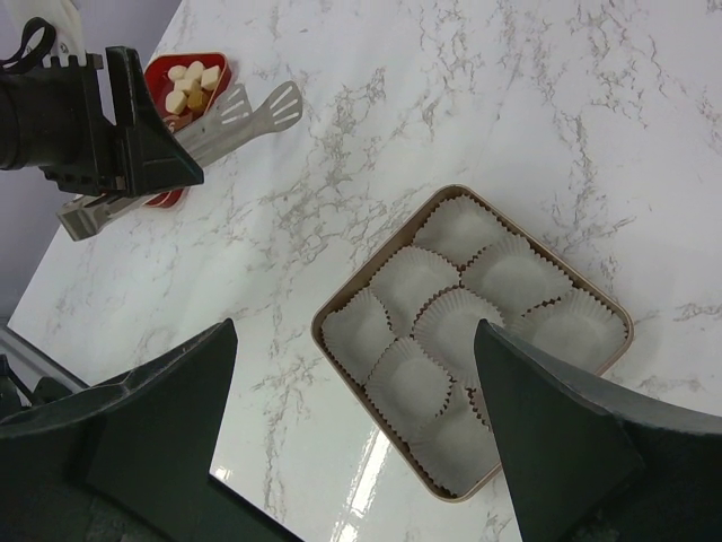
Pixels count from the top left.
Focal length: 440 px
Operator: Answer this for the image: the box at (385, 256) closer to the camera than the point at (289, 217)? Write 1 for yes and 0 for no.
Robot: 1
